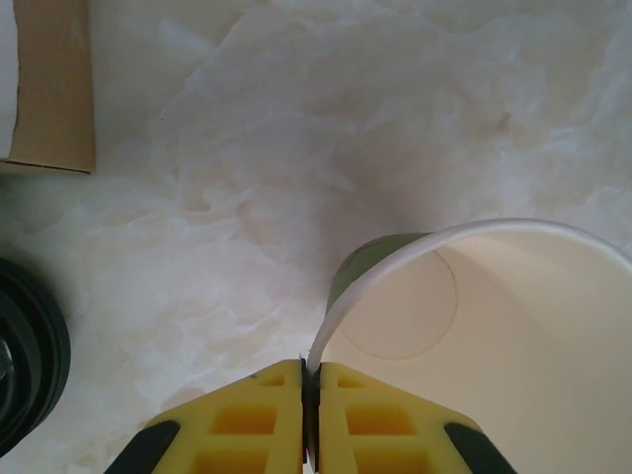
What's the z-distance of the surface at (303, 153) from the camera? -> 0.186m
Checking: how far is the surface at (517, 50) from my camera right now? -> 0.188m
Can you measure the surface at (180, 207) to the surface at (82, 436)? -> 0.128m
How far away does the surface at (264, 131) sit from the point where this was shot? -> 0.183m
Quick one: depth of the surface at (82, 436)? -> 0.195m
